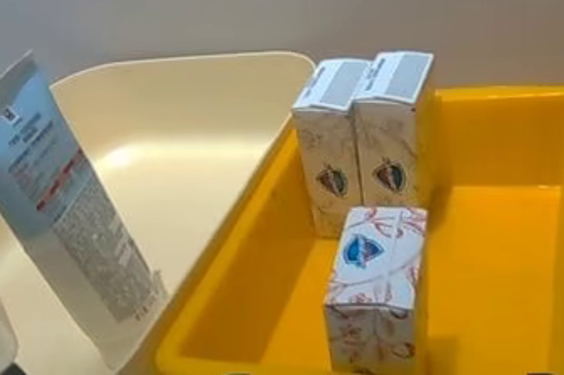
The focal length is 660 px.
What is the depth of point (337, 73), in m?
0.398
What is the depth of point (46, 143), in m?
0.321
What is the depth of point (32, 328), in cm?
44.1
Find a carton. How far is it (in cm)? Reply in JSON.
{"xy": [372, 305], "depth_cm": 24.8}
